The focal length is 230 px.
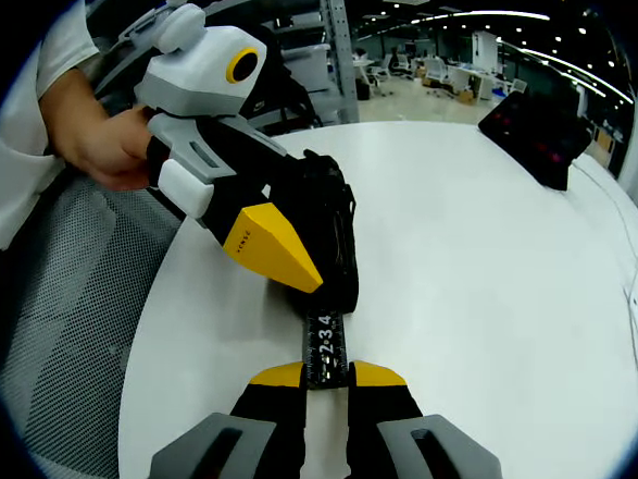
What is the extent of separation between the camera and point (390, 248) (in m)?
0.186

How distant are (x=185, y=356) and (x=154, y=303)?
0.259ft

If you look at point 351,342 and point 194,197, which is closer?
point 194,197

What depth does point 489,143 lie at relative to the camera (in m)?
0.311

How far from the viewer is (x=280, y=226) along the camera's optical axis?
11.7 centimetres

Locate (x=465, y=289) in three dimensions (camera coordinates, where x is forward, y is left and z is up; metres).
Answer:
(0.147, -0.112, -0.037)

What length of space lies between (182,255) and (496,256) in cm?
31.9

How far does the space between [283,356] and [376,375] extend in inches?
3.03

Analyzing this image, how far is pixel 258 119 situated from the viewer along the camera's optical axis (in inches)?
32.39

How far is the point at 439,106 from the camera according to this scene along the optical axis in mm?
2629

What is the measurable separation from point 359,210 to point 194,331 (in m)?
0.189

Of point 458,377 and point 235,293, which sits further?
point 235,293

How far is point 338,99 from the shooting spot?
2.703 ft

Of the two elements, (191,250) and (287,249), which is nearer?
(287,249)

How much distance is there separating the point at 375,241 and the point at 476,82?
14.912 ft

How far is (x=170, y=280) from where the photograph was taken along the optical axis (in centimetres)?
20.3

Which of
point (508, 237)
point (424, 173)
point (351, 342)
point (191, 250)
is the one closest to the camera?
point (351, 342)

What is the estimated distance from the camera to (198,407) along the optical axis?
11.5 centimetres

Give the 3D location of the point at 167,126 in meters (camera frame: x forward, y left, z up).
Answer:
(0.103, 0.090, 0.067)

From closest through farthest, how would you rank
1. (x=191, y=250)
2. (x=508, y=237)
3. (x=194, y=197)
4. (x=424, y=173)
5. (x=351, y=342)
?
(x=194, y=197) → (x=351, y=342) → (x=508, y=237) → (x=191, y=250) → (x=424, y=173)

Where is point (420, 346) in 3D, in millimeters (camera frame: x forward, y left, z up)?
(127, -65, -69)

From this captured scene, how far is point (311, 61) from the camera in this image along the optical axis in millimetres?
818

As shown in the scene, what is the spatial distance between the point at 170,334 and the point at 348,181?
24.7 centimetres
